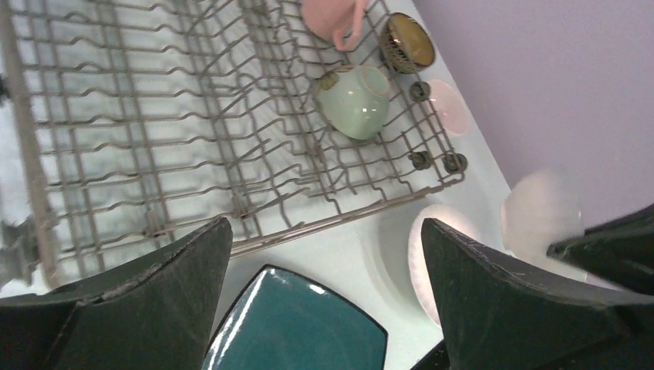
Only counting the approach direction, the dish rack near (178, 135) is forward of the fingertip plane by 19 cm.
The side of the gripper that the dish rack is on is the left.
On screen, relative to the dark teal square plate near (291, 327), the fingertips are higher.
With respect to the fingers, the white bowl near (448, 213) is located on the right.
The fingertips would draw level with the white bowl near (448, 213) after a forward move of 20 cm.
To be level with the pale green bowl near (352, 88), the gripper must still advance 31 cm.
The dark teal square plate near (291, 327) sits 22 cm from the gripper's fingertips.
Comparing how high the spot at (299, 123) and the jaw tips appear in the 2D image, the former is higher.
